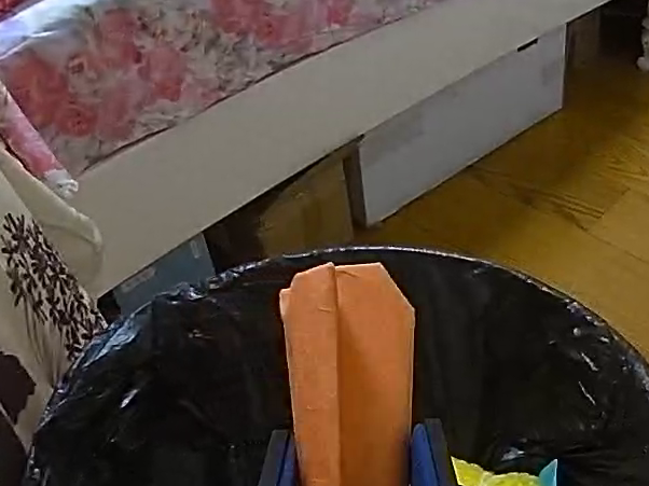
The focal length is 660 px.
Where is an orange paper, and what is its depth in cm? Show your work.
Position in the image: (347, 318)
Endpoints: (293, 412), (411, 399)
Apparent span = √((411 - 293)² + (412 - 399)²) = 119 px
Physical span ≈ 2.1 cm
Distance = focal length · physical span / apparent span = 660 · 2.1 / 119 = 11.6 cm
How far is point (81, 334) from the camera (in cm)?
41.3
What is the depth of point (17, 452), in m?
0.25
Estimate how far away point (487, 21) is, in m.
1.11
